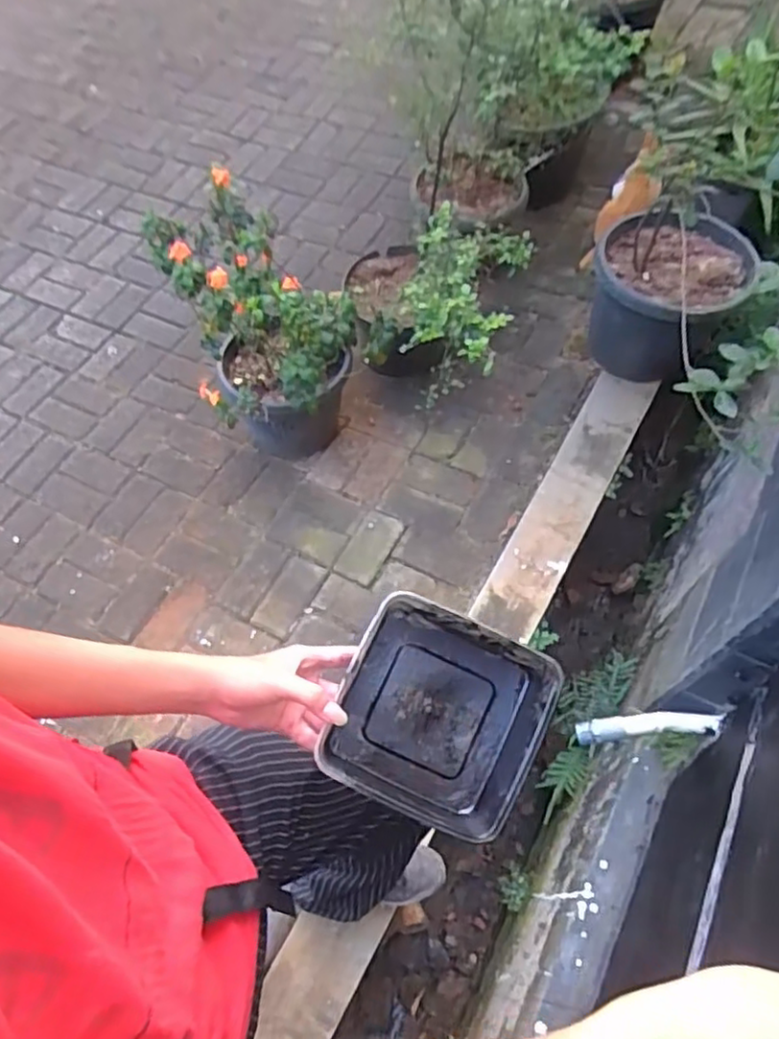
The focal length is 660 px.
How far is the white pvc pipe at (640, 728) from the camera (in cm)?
111.6
